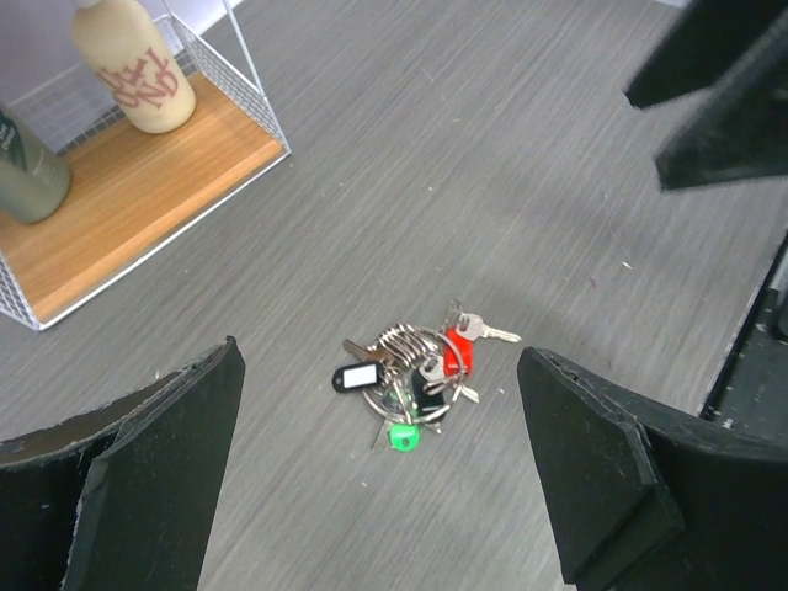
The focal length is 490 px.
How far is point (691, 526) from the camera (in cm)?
6.8
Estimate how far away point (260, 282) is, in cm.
44.8
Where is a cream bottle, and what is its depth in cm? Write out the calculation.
Pixel: (116, 36)
Endpoints: (102, 81), (162, 37)
Size in pixels = √((162 - 102)² + (81 - 37)²) = 74 px
True size ≈ 7.3 cm
Distance = focal length · true size / size in pixels = 490 · 7.3 / 74 = 48.3 cm
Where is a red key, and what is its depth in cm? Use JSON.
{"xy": [463, 345], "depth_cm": 39.7}
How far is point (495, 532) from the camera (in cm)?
33.4
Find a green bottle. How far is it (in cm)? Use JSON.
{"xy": [33, 177], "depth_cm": 46.7}
